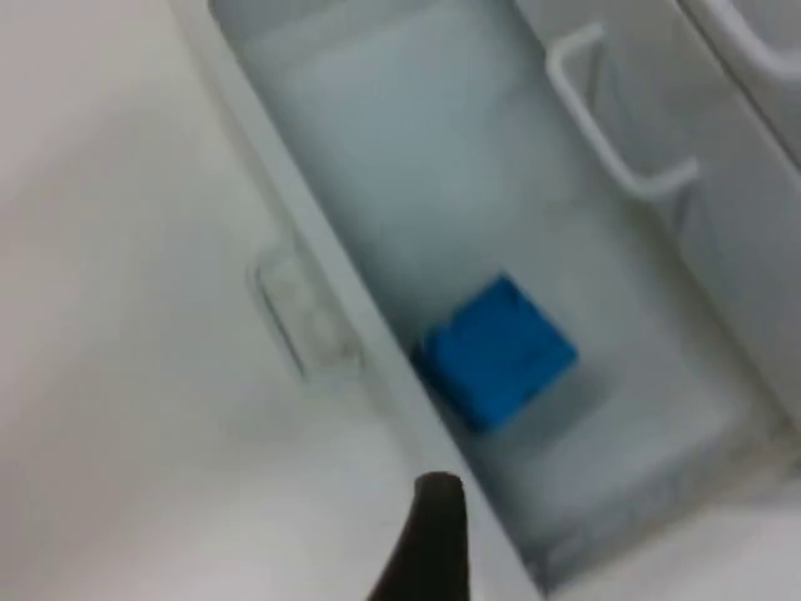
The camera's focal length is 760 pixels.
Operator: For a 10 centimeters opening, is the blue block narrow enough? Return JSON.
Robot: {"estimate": true}
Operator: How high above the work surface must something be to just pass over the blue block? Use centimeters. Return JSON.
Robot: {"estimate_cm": 6.5}
